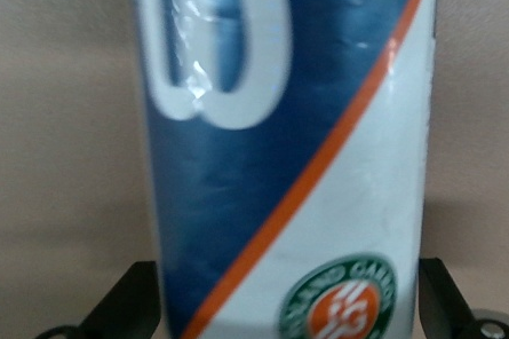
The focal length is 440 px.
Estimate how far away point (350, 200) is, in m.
0.097
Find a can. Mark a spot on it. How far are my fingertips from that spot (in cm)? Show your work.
Where the fingertips would meet: at (289, 267), depth ≈ 16.4 cm
Can: at (293, 116), depth ≈ 8.9 cm
Ahead = object depth - fingertip depth = 8.9 - 16.4 = -7.5 cm
Right of the fingertips ≈ 0.6 cm
Down from the fingertips ≈ -5.8 cm
Total distance = sqrt(ahead^2 + right^2 + down^2) = sqrt((-7.5)^2 + 0.6^2 + (-5.8)^2) = 9.5 cm
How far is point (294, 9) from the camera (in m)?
0.084
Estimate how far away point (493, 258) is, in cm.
17.2
